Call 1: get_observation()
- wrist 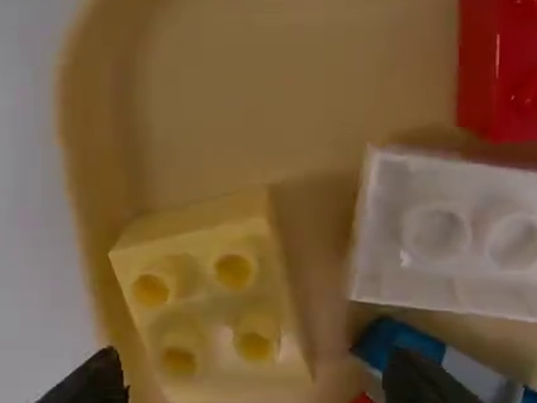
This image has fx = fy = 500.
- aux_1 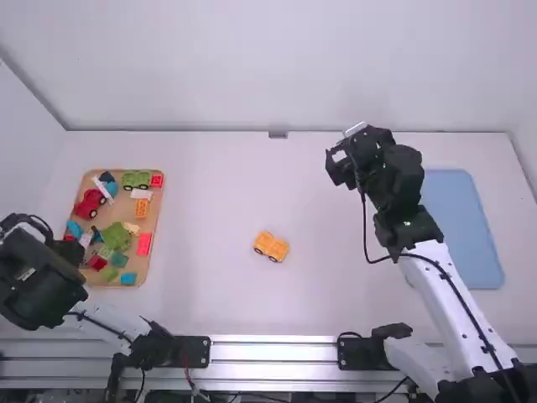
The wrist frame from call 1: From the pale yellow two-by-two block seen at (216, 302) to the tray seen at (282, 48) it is 5.4 cm.
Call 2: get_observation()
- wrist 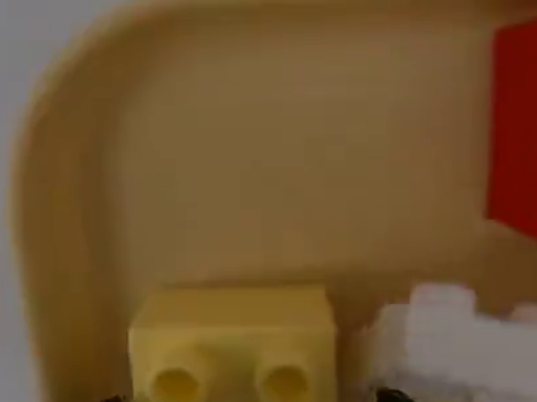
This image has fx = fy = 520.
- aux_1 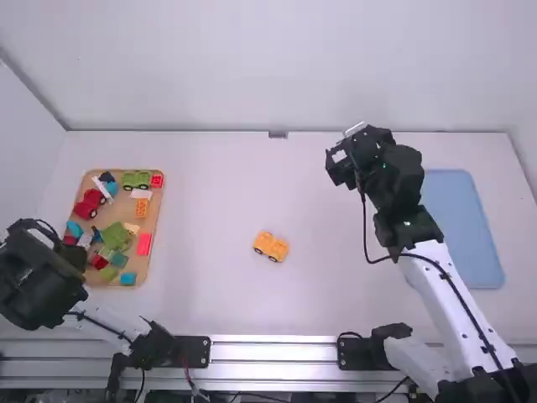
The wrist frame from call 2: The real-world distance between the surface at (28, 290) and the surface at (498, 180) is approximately 8.4 cm.
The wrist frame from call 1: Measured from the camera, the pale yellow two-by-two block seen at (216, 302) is 10.0 cm away.
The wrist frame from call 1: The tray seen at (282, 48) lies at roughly 10.2 cm from the camera.
